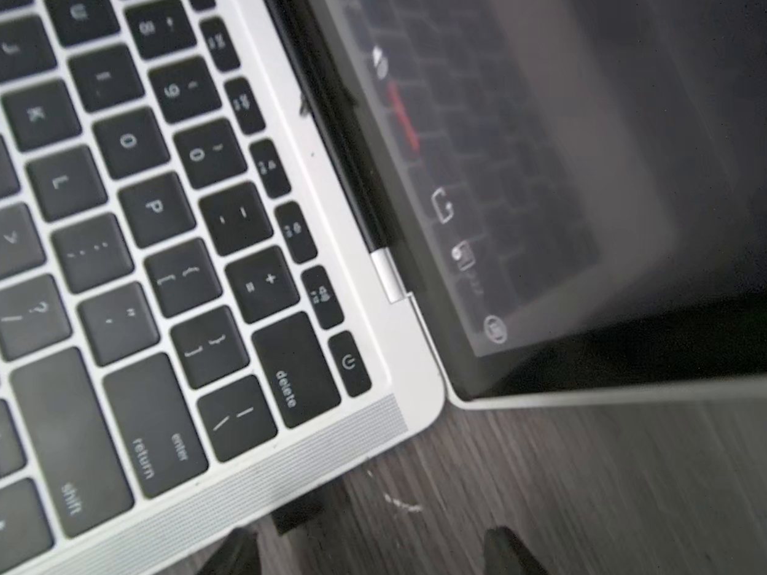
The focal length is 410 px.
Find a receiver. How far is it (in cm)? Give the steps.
Pixel: (309, 505)
Edge pixels: (274, 525), (325, 498)
Span in pixels = √((325 − 274)² + (525 − 498)²) = 58 px
Actual span ≈ 1.5 cm
Distance from the camera = focal length × actual span ÷ span in pixels = 410 × 1.5 ÷ 58 = 10.6 cm
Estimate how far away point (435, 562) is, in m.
0.119
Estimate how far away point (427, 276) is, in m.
0.107
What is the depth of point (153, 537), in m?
0.103
